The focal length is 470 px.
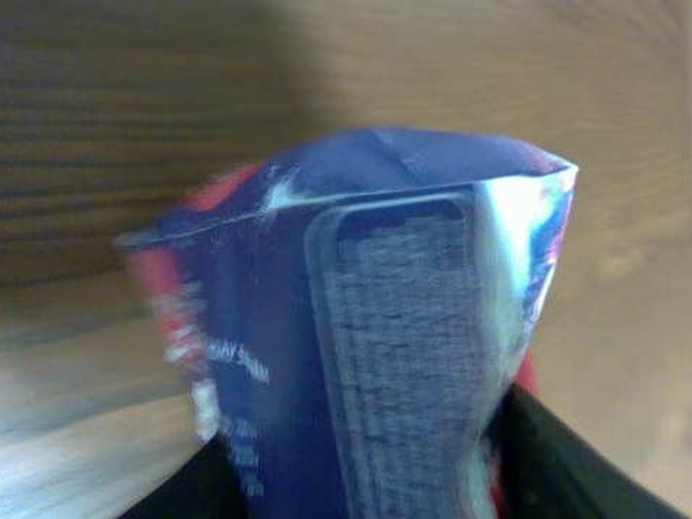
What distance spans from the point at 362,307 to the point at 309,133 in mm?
142

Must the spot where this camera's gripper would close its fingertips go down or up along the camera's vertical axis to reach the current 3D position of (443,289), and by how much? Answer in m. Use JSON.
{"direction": "up", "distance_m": 0.030}

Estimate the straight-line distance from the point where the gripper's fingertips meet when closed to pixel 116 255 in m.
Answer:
0.10

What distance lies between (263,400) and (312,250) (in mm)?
24

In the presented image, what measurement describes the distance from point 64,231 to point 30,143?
2.6 cm

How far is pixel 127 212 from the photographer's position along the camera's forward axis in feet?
0.51

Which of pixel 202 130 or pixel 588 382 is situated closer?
pixel 202 130

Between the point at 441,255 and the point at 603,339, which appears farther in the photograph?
the point at 603,339

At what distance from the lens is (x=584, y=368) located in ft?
1.10

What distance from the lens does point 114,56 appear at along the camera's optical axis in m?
0.15

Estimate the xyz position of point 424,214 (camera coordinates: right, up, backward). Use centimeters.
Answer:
(1.2, 0.7, -7.0)

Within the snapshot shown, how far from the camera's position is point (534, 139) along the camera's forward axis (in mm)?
301

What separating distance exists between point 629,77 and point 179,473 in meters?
0.47

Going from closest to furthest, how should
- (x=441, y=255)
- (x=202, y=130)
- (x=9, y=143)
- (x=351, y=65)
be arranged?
(x=441, y=255), (x=9, y=143), (x=202, y=130), (x=351, y=65)

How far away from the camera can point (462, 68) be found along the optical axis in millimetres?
258

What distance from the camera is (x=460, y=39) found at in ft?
0.84

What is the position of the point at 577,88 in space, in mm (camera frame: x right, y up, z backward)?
(174, 129, -338)

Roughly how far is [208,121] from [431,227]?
0.13 metres

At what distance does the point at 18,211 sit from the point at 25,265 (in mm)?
16

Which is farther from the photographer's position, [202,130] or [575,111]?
[575,111]

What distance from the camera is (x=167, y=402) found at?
0.16m

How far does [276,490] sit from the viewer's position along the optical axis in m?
0.07

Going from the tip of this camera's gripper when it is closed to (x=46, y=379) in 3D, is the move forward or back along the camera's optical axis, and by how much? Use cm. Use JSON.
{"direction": "forward", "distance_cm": 4.7}

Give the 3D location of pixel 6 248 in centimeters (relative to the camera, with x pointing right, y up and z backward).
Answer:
(-9.5, 0.3, -13.7)

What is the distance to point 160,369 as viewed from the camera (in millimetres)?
160

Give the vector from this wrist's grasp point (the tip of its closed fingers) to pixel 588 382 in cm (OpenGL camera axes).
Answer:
(17.6, -5.8, -24.3)

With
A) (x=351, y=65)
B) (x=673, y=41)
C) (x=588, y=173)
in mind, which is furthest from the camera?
(x=673, y=41)
